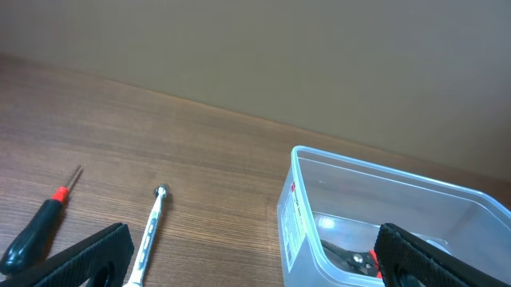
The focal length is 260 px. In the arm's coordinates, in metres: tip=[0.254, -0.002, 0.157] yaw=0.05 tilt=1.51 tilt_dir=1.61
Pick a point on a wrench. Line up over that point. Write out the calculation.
Wrench: at (162, 190)
Where the gripper would land: below the picture
Error right in the picture ≈ -0.073 m
Error up in the picture ≈ 0.178 m
Picture right, in the arm's axes = (cos(yaw), sin(yaw)) = (cos(0.05), sin(0.05)) = (0.999, 0.050)
Picture up, in the arm's axes = (-sin(yaw), cos(yaw)) = (-0.050, 0.999)
Move = error right × picture right + error up × picture up = -0.073 × (0.999, 0.050) + 0.178 × (-0.050, 0.999) = (-0.082, 0.174) m
Target = tip + move = (0.254, -0.002) + (-0.082, 0.174) = (0.172, 0.172) m
Distance to move = √((-0.082)² + 0.174²) = 0.192 m
Lined up to begin with (within 0.02 m)? 0.192 ≥ 0.02, so no
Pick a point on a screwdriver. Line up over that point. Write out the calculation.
Screwdriver: at (25, 250)
Where the gripper would land: below the picture
Error right in the picture ≈ -0.154 m
Error up in the picture ≈ 0.076 m
Picture right, in the arm's axes = (cos(yaw), sin(yaw)) = (cos(0.05), sin(0.05)) = (0.999, 0.050)
Picture up, in the arm's axes = (-sin(yaw), cos(yaw)) = (-0.050, 0.999)
Move = error right × picture right + error up × picture up = -0.154 × (0.999, 0.050) + 0.076 × (-0.050, 0.999) = (-0.158, 0.068) m
Target = tip + move = (0.254, -0.002) + (-0.158, 0.068) = (0.096, 0.066) m
Distance to move = √((-0.158)² + 0.068²) = 0.172 m
Lined up to begin with (within 0.02 m)? 0.172 ≥ 0.02, so no
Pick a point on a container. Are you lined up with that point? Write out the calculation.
Container: at (346, 194)
Where the gripper would land: below the picture
Error right in the picture ≈ 0.172 m
Error up in the picture ≈ 0.223 m
Picture right, in the arm's axes = (cos(yaw), sin(yaw)) = (cos(0.05), sin(0.05)) = (0.999, 0.050)
Picture up, in the arm's axes = (-sin(yaw), cos(yaw)) = (-0.050, 0.999)
Move = error right × picture right + error up × picture up = 0.172 × (0.999, 0.050) + 0.223 × (-0.050, 0.999) = (0.161, 0.231) m
Target = tip + move = (0.254, -0.002) + (0.161, 0.231) = (0.415, 0.229) m
Distance to move = √(0.161² + 0.231²) = 0.282 m
Lined up (within 0.02 m)? 0.282 ≥ 0.02, so no
